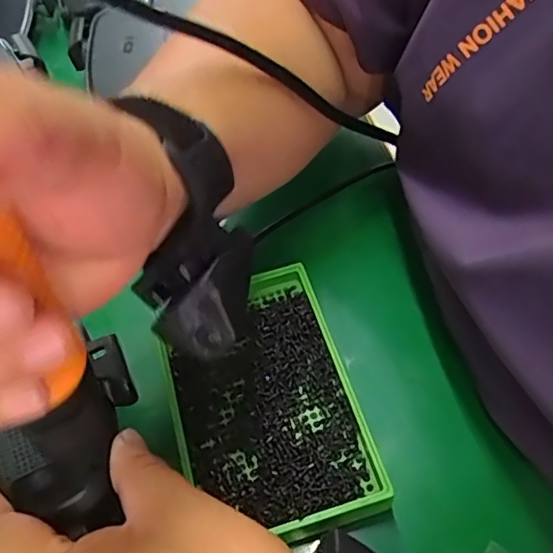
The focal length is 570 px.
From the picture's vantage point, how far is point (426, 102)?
0.274 metres

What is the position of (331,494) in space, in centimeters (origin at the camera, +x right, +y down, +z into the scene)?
(2.5, 10.0, 26.2)

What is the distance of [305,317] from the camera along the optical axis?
316 mm

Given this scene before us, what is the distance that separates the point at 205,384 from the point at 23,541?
0.420 ft

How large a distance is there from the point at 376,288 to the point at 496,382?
87 mm

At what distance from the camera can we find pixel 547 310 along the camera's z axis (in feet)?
0.707

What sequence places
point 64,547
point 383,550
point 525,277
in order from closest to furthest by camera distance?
point 64,547 → point 525,277 → point 383,550

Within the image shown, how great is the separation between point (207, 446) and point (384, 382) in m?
0.100

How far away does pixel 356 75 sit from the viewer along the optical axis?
0.334 metres

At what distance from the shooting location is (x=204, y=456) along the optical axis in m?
0.282

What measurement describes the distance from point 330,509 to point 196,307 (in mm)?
114

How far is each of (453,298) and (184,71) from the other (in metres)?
0.205

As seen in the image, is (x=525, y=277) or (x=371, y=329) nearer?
(x=525, y=277)

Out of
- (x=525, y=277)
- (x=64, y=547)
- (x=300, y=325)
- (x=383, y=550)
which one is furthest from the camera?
(x=300, y=325)

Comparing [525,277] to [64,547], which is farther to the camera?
[525,277]

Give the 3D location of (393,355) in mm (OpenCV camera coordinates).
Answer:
(66, 44, 321)

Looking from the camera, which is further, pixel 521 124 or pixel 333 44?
pixel 333 44

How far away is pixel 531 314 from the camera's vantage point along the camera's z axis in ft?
0.734

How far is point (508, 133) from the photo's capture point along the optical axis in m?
0.240

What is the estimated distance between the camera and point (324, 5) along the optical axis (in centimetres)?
29.5

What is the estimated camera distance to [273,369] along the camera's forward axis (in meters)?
0.302

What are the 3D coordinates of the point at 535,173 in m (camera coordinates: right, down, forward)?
(0.105, -0.042, 0.233)

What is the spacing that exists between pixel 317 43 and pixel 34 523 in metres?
0.292
